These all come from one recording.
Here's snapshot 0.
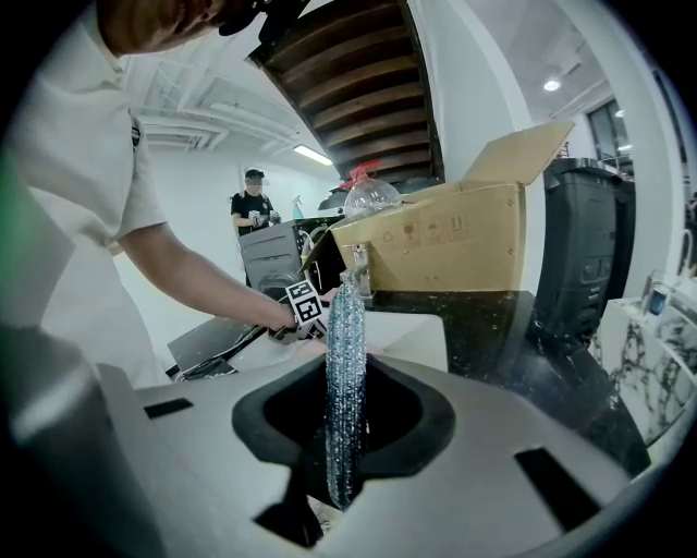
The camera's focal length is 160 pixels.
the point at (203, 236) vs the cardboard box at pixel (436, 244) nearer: The cardboard box at pixel (436, 244).
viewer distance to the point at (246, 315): 31.5 cm.
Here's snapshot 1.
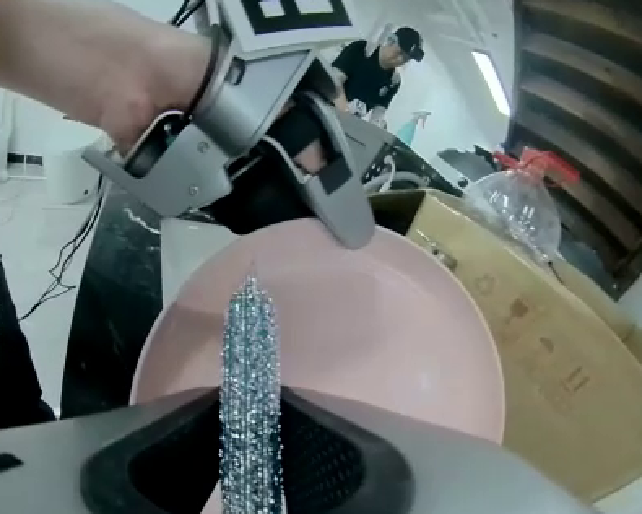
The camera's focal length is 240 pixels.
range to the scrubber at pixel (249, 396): 8.3 cm.
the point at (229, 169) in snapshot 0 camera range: 183.3 cm.
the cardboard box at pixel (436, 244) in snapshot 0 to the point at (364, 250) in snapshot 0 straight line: 19.6 cm.
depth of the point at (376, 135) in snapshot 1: 71.8 cm.
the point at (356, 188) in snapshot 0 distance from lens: 62.0 cm.
